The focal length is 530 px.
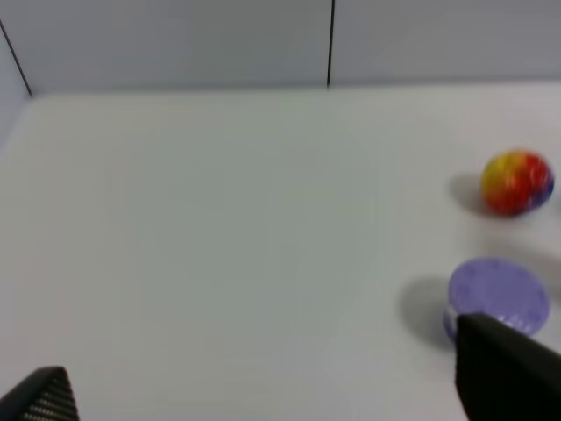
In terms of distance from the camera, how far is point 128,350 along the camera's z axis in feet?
1.38

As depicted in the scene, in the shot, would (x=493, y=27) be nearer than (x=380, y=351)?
No

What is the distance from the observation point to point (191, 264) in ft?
1.59

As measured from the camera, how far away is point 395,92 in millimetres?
706

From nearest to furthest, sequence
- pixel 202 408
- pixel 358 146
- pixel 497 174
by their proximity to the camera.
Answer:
pixel 202 408 < pixel 497 174 < pixel 358 146

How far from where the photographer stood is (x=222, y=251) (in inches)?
19.58

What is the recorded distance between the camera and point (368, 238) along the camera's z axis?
0.51 m

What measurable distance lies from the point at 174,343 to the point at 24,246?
7.42 inches

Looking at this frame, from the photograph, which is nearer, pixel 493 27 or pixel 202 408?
pixel 202 408

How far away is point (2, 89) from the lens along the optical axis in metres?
0.64

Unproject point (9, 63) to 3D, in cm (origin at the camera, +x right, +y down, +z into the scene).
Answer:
(-33.9, -18.4, 65.9)

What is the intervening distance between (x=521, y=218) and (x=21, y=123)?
0.57 m

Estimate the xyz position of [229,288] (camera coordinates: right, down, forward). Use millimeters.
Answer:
(-49, 65, 466)

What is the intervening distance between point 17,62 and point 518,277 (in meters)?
0.63

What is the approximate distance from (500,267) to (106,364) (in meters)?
0.30

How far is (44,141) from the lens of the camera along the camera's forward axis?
61.9 cm

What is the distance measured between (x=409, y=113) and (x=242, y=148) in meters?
0.22

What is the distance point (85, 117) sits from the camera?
657 mm

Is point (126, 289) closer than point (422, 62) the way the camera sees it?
Yes

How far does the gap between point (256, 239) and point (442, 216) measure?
0.19 m

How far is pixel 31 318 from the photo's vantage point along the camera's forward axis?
0.44 metres

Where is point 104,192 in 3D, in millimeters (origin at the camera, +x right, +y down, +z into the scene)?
(-188, -22, 556)

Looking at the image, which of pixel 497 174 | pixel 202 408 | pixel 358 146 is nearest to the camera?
pixel 202 408
